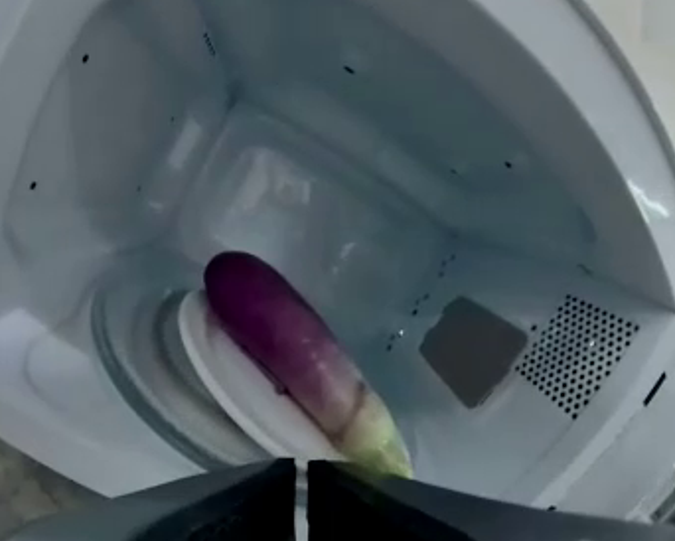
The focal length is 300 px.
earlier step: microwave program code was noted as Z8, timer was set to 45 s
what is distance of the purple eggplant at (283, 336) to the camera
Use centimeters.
14.4 cm

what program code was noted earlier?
it was Z8

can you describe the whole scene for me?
the camera is looking into what looks like a white microwave, with a round glass turntable inside. a long purple vegetable with a pale green end rests on a white plate, and the dark gripper fingers show at the bottom edge. there's a patch of small holes and a grey panel on the wall to the right.

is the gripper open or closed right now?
the gripper looks closed, or nearly so, with just a thin gap between the fingers.

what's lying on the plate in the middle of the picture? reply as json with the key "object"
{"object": "long purple vegetable with a pale green end, like an eggplant"}

